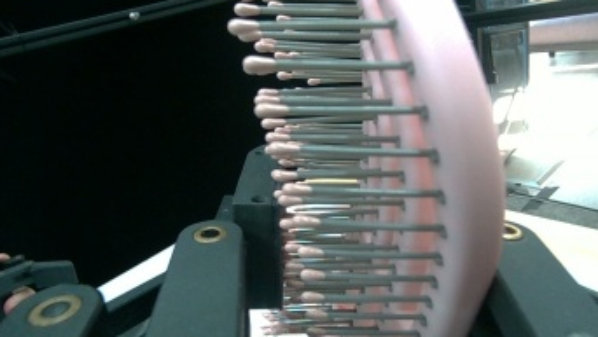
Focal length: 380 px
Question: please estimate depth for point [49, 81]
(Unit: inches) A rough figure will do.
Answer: About 39 in.

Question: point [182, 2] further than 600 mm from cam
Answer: Yep.

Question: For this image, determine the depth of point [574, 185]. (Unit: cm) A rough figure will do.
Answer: Close to 160 cm.

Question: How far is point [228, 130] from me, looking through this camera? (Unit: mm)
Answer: I'd estimate 1248 mm.

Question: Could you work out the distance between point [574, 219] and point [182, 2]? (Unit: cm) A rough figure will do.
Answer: roughly 156 cm

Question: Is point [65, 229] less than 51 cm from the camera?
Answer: Nope.

